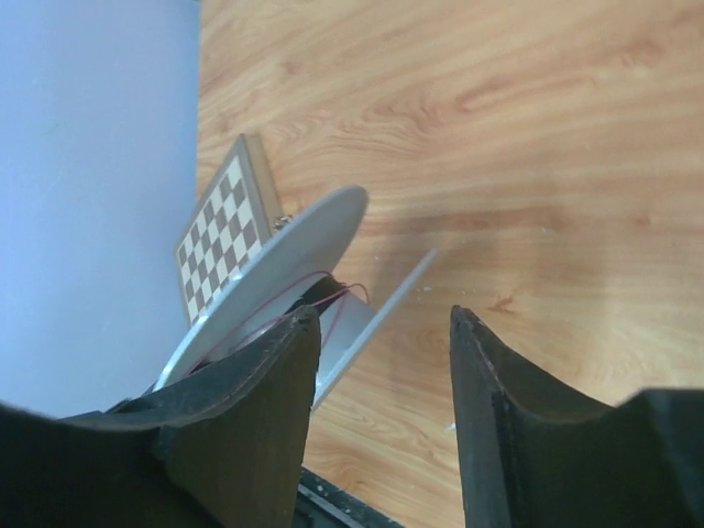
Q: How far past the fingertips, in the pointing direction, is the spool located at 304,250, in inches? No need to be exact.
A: 4
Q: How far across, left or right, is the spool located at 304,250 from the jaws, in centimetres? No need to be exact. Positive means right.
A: -5
